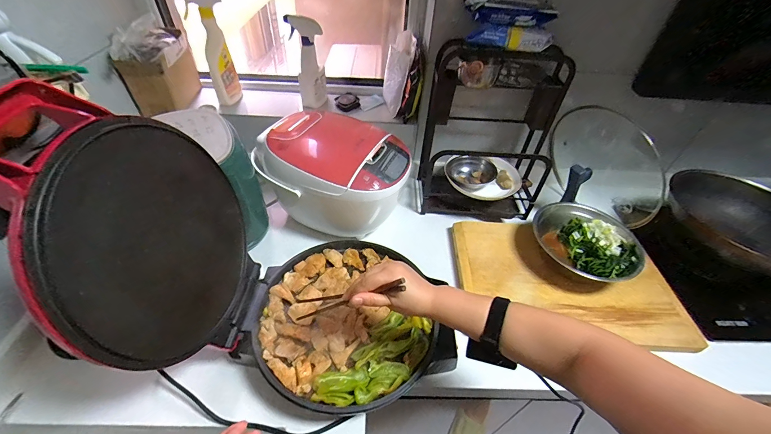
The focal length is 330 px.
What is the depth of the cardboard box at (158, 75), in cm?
86.8
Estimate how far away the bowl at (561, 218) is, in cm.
77.7
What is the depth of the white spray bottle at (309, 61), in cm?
87.5
